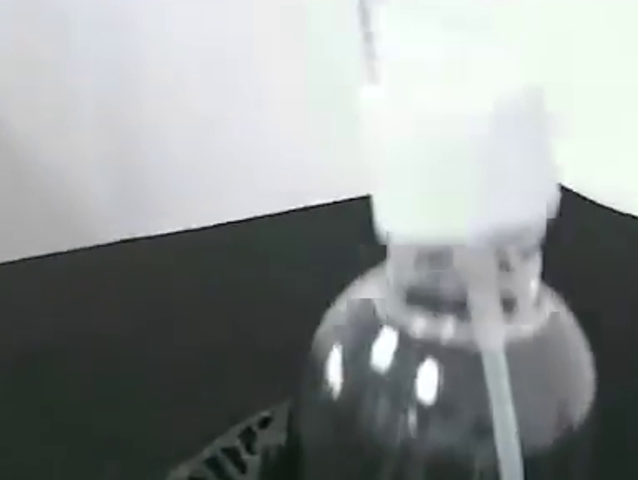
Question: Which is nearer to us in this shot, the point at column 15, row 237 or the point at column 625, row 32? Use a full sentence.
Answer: Checking the point at column 15, row 237 against the point at column 625, row 32, the one with less depth is the point at column 625, row 32.

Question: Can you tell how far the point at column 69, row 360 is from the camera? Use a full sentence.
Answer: The distance between the lens and the point at column 69, row 360 is 25.6 cm.

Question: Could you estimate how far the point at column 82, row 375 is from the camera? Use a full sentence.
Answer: The z-distance from the camera to the point at column 82, row 375 is 24.8 cm.

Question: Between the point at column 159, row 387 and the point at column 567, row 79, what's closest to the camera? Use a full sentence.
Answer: In the depth comparison of the point at column 159, row 387 and the point at column 567, row 79, the closer one is the point at column 159, row 387.

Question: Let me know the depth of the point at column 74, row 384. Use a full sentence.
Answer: In camera coordinates, the point at column 74, row 384 has a depth of 24.4 cm.

